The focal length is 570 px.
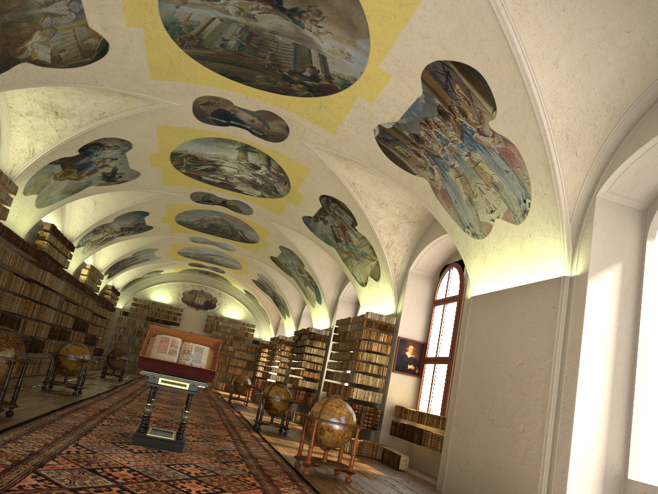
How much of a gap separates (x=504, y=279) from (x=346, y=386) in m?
6.95

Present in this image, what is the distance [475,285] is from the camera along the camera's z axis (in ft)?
39.4

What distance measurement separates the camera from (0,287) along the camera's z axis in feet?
51.8

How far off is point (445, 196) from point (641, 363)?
502 centimetres

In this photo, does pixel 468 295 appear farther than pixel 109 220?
No

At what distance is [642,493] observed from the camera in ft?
25.7

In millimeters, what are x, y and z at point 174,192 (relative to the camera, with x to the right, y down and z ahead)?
(-5667, -2409, 20892)

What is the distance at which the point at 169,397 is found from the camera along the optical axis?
70.8 feet

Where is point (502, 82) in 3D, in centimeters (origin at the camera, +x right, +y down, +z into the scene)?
(265, -268, 867)

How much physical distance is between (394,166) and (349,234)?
522 cm

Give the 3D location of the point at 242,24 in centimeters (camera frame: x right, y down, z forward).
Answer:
(-156, -421, 1029)

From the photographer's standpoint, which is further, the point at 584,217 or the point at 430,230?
the point at 430,230

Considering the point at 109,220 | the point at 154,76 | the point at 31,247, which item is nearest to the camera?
the point at 154,76

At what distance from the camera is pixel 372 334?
15890 mm

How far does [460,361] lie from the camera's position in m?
12.0

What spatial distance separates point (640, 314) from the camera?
8.69m

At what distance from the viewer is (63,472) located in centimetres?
640

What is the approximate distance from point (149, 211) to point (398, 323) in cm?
1211

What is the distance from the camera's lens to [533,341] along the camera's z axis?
9.48 meters

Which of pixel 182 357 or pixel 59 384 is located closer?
pixel 182 357

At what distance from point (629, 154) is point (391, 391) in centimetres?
937

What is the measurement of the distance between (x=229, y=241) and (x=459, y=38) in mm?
20574

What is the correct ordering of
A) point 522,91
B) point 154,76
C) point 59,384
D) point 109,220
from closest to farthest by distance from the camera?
point 522,91, point 154,76, point 59,384, point 109,220
